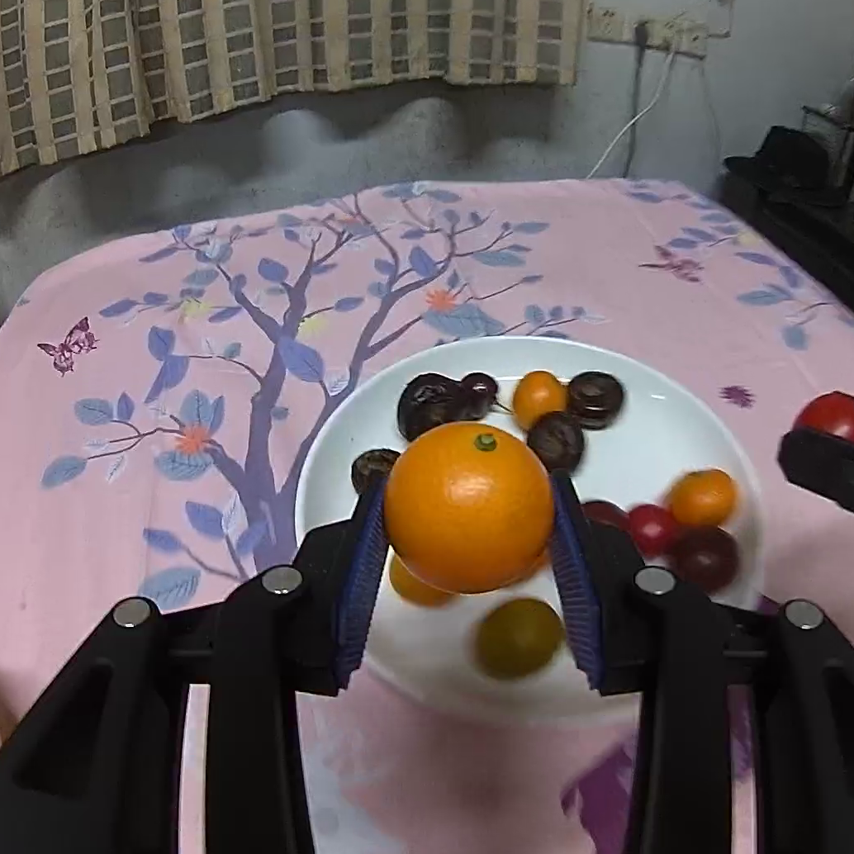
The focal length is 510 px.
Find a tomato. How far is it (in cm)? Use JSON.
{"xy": [837, 415], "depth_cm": 12.3}
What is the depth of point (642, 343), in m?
0.403
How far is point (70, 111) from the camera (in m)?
0.575
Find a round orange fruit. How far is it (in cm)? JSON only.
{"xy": [471, 508], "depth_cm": 9.4}
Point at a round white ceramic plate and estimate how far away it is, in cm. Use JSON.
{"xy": [663, 434], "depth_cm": 31.6}
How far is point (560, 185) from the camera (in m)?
0.627
